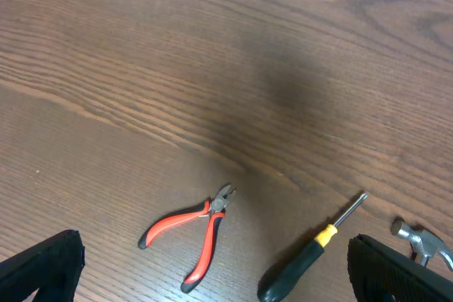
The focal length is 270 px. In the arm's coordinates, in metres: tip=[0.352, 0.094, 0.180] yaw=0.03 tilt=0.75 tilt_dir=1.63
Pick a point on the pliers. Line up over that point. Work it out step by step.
Pliers: at (210, 209)
Spot straight below the gripper: (220, 238)
Error right in the picture ≈ -0.010 m
Error up in the picture ≈ 0.029 m
Picture right, in the arm's axes = (cos(yaw), sin(yaw)) = (cos(0.03), sin(0.03)) = (1.000, 0.030)
Picture up, in the arm's axes = (-sin(yaw), cos(yaw)) = (-0.030, 1.000)
Move = error right × picture right + error up × picture up = -0.010 × (1.000, 0.030) + 0.029 × (-0.030, 1.000) = (-0.011, 0.029) m
Goal = tip + move = (0.352, 0.094) + (-0.011, 0.029) = (0.341, 0.123) m
Length of the move = √((-0.011)² + 0.029²) = 0.031 m
Lined up to begin with (within 0.02 m)? 0.031 ≥ 0.02, so no
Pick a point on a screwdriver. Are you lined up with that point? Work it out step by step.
Screwdriver: at (278, 288)
Spot straight below the gripper: (220, 238)
Error right in the picture ≈ 0.055 m
Error up in the picture ≈ -0.045 m
Picture right, in the arm's axes = (cos(yaw), sin(yaw)) = (cos(0.03), sin(0.03)) = (1.000, 0.030)
Picture up, in the arm's axes = (-sin(yaw), cos(yaw)) = (-0.030, 1.000)
Move = error right × picture right + error up × picture up = 0.055 × (1.000, 0.030) + (-0.045) × (-0.030, 1.000) = (0.056, -0.043) m
Goal = tip + move = (0.352, 0.094) + (0.056, -0.043) = (0.408, 0.051) m
Length of the move = √(0.056² + (-0.043)²) = 0.071 m
Lined up (within 0.02 m)? 0.071 ≥ 0.02, so no
